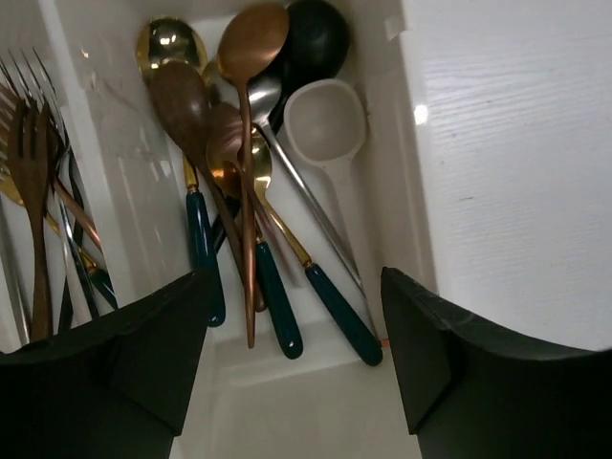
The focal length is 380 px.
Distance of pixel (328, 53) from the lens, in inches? It's roughly 8.3 inches from the lens.
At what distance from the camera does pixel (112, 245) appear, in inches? About 6.1 inches.
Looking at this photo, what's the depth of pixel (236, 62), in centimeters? Somewhere near 20.5 centimeters.
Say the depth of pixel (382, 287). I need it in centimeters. 14.8 centimeters.
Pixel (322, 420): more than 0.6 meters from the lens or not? No
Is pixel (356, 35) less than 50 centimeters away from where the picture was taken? Yes
